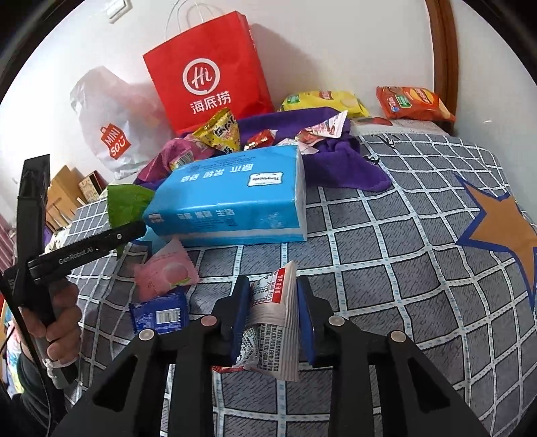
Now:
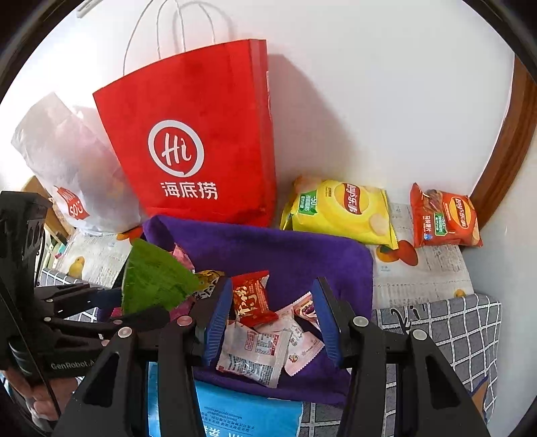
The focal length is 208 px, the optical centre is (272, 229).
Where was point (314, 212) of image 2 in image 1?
[298, 101]
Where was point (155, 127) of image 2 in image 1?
[187, 66]
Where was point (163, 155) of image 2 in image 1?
[193, 82]
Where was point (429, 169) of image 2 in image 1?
[383, 73]
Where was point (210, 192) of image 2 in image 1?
[225, 99]
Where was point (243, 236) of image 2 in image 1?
[250, 123]
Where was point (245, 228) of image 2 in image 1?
[252, 117]
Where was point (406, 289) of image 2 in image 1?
[383, 132]
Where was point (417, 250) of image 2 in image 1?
[391, 121]
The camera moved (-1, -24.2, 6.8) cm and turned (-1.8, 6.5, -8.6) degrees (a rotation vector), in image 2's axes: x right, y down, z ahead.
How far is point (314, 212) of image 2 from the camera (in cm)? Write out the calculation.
Match in image 1: (298, 101)
Lens distortion: too large to triangulate
Depth by eye: about 29.7 cm
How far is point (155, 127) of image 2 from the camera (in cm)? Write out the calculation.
Match in image 1: (187, 66)
Lens distortion: too large to triangulate
Depth by eye: about 20.0 cm
